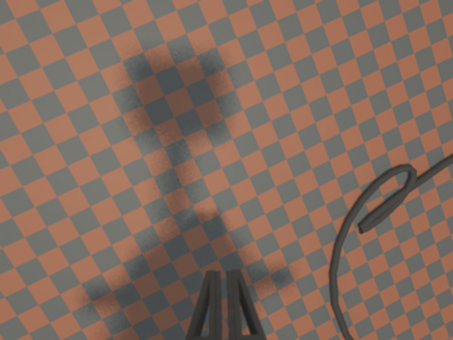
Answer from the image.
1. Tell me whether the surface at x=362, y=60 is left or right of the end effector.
Right.
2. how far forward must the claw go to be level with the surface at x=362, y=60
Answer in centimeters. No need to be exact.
Around 12 cm.
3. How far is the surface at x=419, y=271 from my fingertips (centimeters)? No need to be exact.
Around 18 cm.
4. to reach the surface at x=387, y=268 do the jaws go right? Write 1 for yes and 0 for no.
1
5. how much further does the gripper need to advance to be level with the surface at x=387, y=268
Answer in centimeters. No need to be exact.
Around 8 cm.
